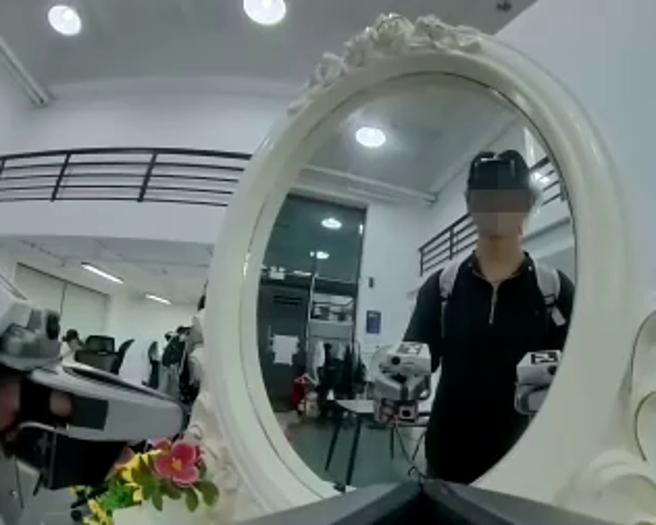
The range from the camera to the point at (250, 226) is 0.521 m.
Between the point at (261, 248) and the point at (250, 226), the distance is 0.039 m.
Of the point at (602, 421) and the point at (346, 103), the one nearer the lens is the point at (602, 421).
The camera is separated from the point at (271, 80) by 4.736 m.
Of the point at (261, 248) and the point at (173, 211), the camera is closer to the point at (261, 248).
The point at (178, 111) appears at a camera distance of 4.382 m.
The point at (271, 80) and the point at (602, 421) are 5.505 m apart.
